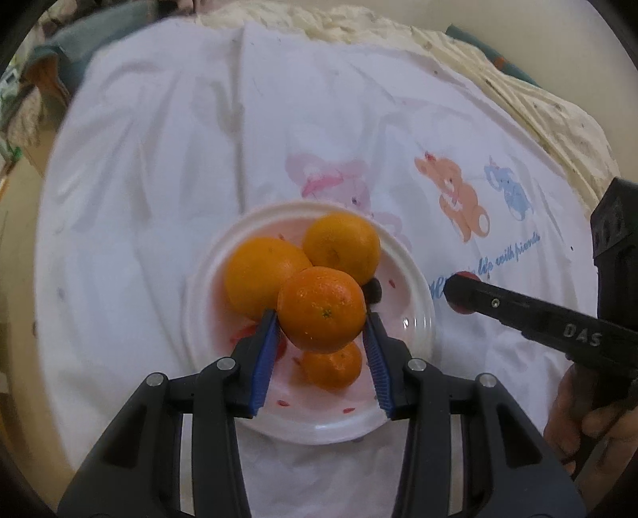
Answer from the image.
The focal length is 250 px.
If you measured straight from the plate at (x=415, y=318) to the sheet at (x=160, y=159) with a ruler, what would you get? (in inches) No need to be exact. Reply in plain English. Somewhere around 12 in.
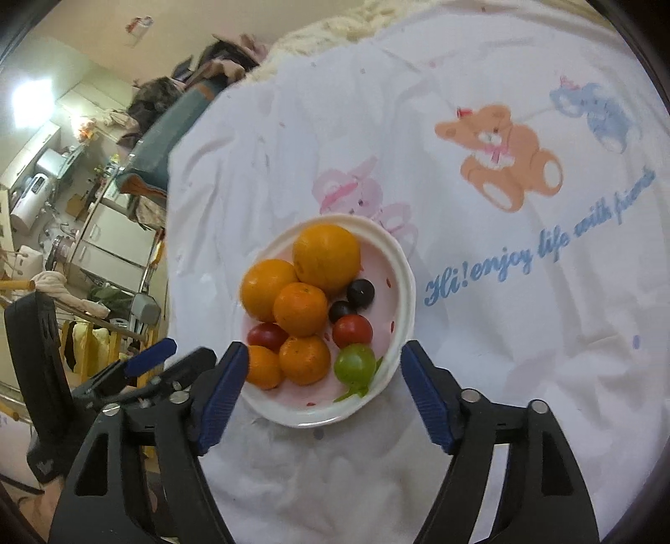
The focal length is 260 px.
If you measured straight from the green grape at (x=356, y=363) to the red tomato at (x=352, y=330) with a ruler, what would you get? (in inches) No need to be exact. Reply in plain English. Somewhere around 1 in.
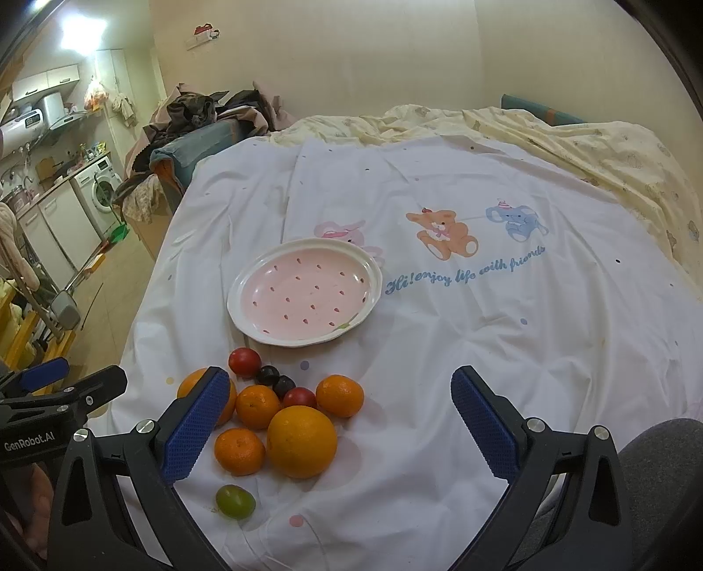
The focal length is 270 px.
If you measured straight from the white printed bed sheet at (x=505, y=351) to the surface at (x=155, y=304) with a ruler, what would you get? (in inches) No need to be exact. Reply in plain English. Somewhere around 18 in.
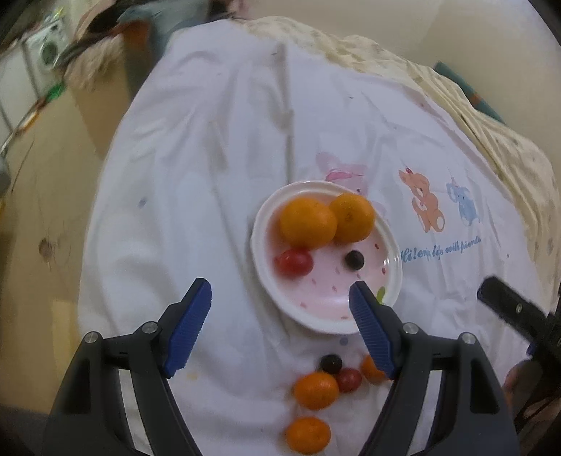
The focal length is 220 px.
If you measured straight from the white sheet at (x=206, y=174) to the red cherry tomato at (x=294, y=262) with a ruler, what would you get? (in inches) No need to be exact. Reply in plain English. Somewhere around 6 in.
